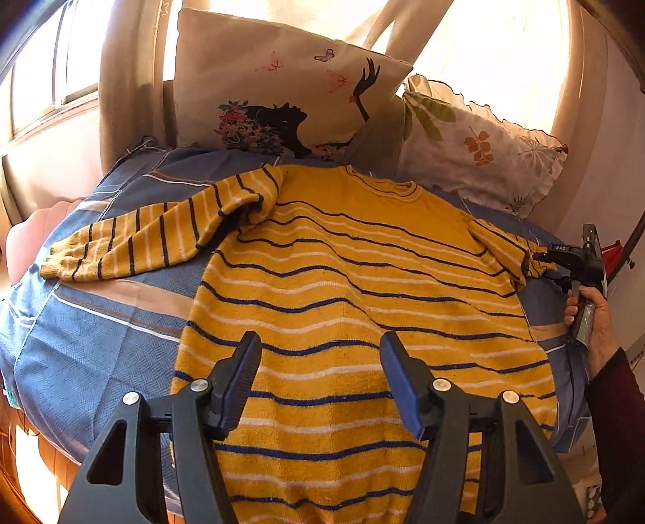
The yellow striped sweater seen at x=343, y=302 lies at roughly 0.195 m from the camera.
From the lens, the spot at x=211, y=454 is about 0.054 m away.
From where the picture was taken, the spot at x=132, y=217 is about 0.247 m away.
